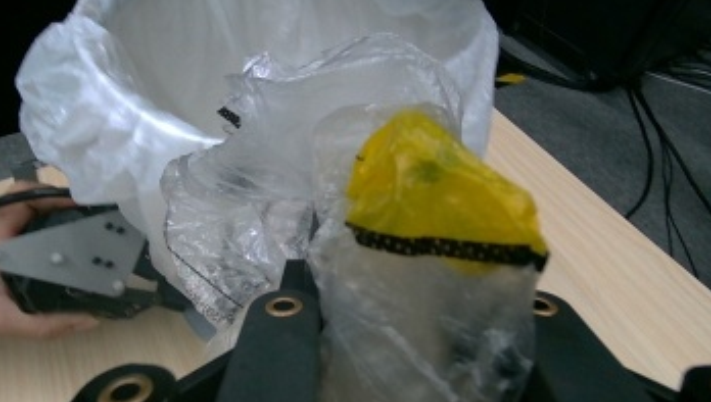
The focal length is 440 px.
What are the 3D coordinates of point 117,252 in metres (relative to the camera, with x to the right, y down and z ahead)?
(-0.138, 0.030, 0.252)

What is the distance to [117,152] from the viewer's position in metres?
0.191

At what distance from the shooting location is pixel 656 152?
1.479 metres

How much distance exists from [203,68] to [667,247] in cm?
135.6

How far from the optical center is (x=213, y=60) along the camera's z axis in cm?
33.0

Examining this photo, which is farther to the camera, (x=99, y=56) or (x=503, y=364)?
(x=99, y=56)

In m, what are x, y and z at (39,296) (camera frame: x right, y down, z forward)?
(-0.193, 0.059, 0.263)

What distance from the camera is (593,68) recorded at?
161.2cm

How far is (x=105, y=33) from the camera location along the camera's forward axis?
0.214m

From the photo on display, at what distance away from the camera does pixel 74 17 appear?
22.0 centimetres

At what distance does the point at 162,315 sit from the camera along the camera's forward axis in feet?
1.225

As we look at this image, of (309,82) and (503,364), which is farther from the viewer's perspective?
(309,82)

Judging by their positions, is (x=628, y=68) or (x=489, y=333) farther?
(x=628, y=68)

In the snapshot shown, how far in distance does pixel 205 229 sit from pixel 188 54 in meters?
0.226

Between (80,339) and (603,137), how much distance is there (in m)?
1.594

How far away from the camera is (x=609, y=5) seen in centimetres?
146.3

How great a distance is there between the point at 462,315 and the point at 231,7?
0.310m

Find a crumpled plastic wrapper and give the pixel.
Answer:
(403,258)
